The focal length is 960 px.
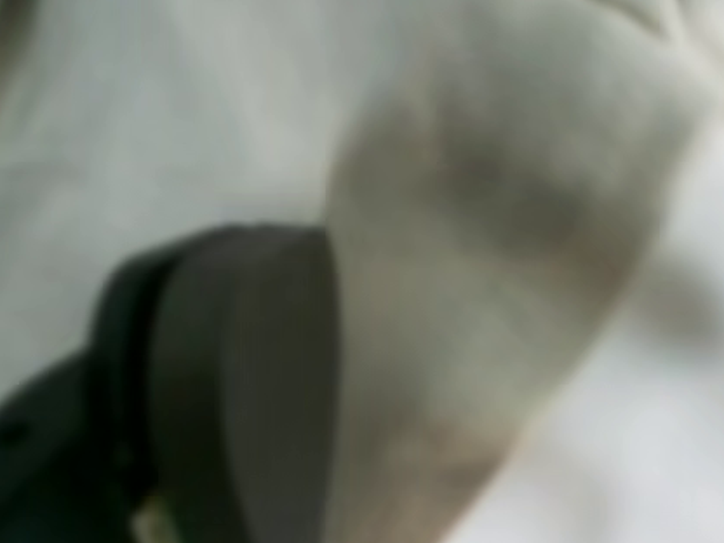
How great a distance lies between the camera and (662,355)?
120mm

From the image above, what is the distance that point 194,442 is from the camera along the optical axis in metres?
0.08

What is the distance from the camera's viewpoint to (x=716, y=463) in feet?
0.41

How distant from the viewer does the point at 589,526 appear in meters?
0.14
